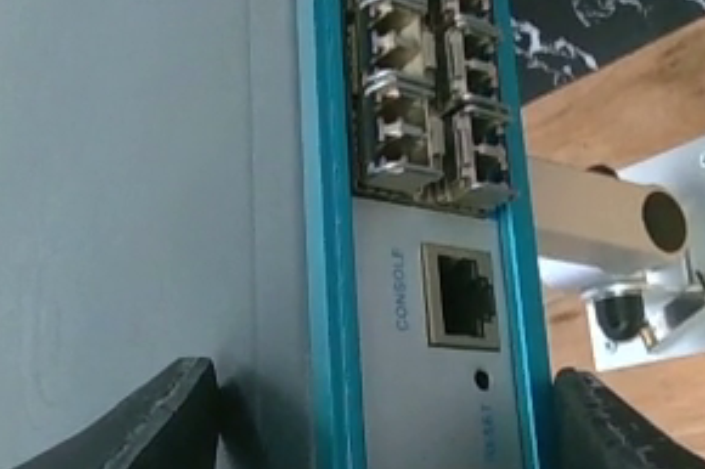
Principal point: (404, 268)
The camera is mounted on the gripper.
- position of the port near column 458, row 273 wrt camera, x forward, y left, z up, units centimeters?
= (13.9, -0.8, -0.1)
- x, y, z in centimeters of the connector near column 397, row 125 relative to the camera (x forward, y left, z up)?
= (13.0, 0.1, 2.0)
